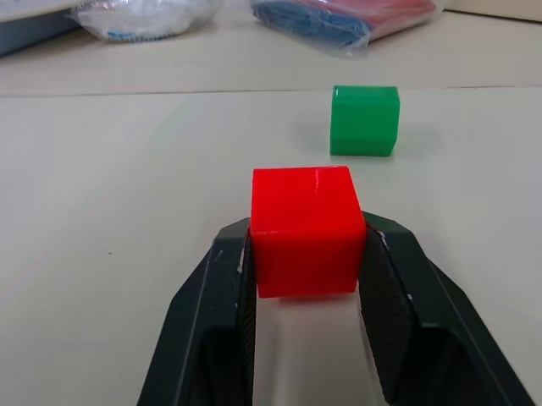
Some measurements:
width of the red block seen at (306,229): 0.027 m
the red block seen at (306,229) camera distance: 0.080 m
